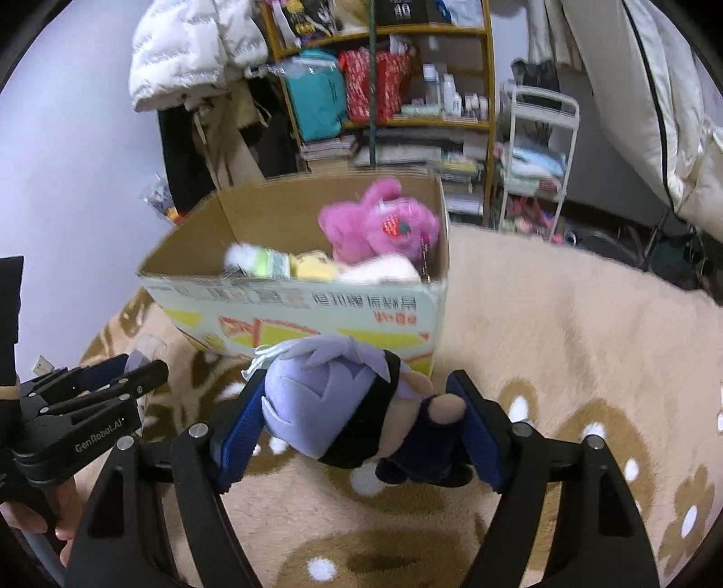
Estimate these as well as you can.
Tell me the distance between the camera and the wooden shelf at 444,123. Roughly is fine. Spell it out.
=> twenty-nine inches
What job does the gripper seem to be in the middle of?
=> It seems to be moving a soft doll to or from an open box of toys.
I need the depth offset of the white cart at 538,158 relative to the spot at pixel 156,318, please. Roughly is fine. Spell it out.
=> twelve inches
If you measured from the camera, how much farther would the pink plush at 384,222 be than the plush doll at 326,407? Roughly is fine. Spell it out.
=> four inches
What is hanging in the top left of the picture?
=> A white puffy jacket
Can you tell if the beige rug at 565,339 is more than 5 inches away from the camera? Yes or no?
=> yes
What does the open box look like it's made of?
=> Printed cardboard
